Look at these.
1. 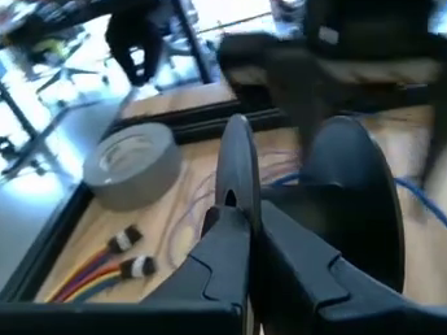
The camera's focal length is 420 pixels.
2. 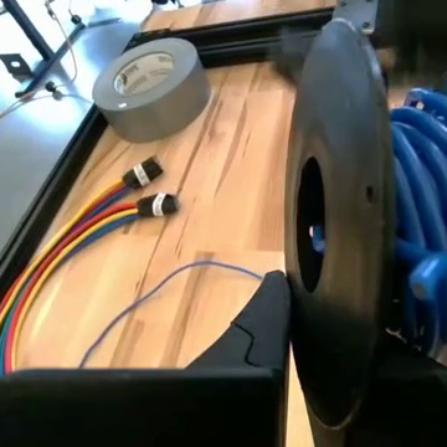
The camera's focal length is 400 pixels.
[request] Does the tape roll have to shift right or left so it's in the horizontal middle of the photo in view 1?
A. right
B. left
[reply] A.
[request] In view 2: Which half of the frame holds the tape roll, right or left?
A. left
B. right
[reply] A.
